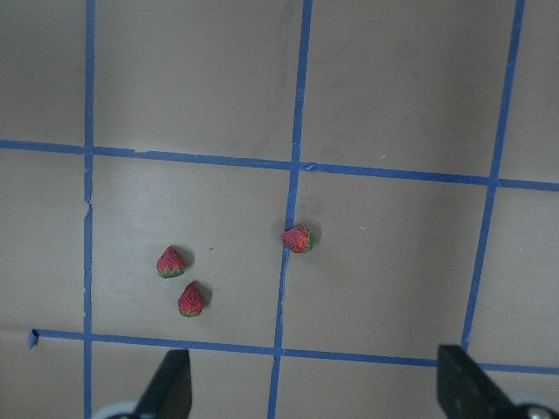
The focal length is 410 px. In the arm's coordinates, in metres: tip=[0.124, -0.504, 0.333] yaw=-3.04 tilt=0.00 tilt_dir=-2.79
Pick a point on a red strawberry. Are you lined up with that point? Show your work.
Red strawberry: at (190, 301)
Going straight down, the gripper lands at: (293, 232)
Gap right in the image ≈ -0.124 m
Gap up in the image ≈ -0.081 m
Image right, in the arm's axes = (cos(yaw), sin(yaw)) = (cos(-3.04), sin(-3.04)) = (-0.995, -0.101)
Image up, in the arm's axes = (-sin(yaw), cos(yaw)) = (0.101, -0.995)
Move = gap right × image right + gap up × image up = -0.124 × (-0.995, -0.101) + (-0.081) × (0.101, -0.995) = (0.115, 0.093) m
Goal = tip + move = (0.124, -0.504) + (0.115, 0.093) = (0.239, -0.411) m
Distance to move = √(0.115² + 0.093²) = 0.148 m
Lined up (within 0.02 m)? 0.148 ≥ 0.02, so no
